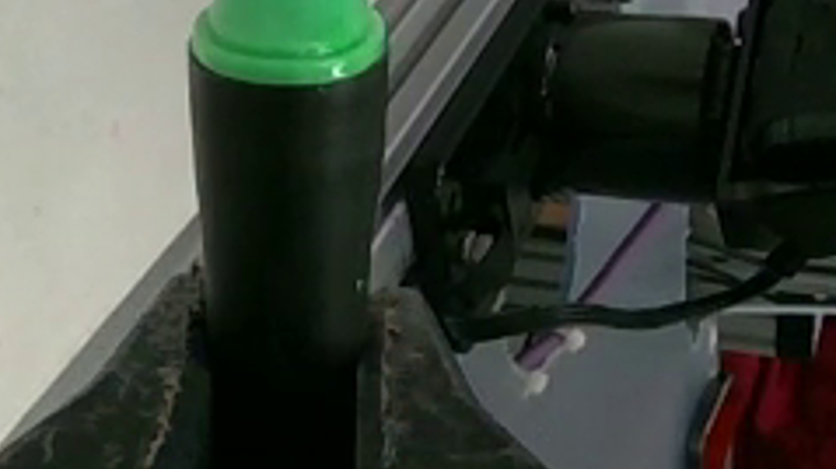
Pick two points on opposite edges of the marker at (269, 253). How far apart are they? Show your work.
Physical size ≈ 1.4 cm
Opposite edges: (204, 253), (369, 253)
Size in pixels = 369 - 204 = 165 px
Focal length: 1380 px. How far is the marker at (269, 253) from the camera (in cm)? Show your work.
Depth = focal length * physical size / size in pixels = 1380 * 1.4 / 165 = 11.7 cm
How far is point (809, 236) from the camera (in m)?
0.408
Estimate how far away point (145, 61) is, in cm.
25.7
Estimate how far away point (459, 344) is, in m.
0.415
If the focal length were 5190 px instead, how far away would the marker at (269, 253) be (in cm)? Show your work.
Depth = focal length * physical size / size in pixels = 5190 * 1.4 / 165 = 44.0 cm
